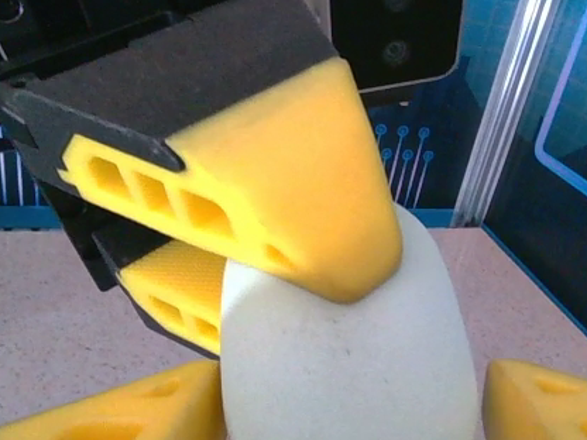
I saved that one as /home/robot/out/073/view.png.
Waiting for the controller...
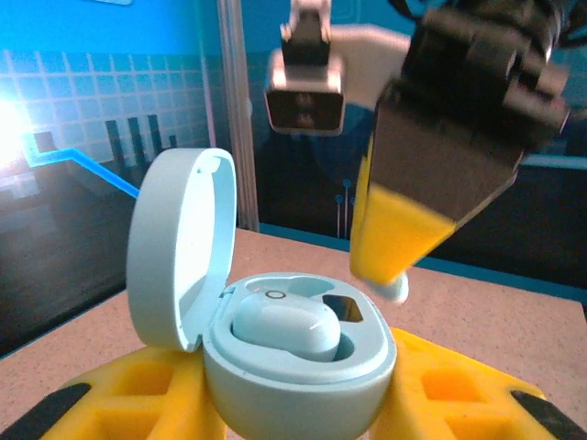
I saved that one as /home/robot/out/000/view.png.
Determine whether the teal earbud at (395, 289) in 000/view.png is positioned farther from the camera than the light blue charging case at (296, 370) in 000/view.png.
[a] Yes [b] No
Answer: a
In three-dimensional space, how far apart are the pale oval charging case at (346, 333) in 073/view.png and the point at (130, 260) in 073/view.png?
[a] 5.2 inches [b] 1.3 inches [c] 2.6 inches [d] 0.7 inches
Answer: c
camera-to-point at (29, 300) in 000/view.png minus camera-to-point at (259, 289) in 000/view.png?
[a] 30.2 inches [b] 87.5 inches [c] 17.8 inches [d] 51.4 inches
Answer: c
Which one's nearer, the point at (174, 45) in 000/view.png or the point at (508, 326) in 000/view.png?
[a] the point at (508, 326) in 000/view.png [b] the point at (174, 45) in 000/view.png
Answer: a
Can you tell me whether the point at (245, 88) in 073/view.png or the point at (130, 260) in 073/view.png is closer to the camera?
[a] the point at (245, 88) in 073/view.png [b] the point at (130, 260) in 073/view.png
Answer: a
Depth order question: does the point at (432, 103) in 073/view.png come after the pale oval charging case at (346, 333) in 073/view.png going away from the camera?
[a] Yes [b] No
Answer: a
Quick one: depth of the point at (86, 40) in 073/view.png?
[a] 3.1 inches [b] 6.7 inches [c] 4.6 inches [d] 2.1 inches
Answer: c
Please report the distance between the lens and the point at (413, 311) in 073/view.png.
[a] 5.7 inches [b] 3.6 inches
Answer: b
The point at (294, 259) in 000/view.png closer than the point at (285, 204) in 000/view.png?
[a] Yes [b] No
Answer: a
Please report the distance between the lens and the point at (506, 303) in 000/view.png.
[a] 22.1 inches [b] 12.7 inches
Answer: a
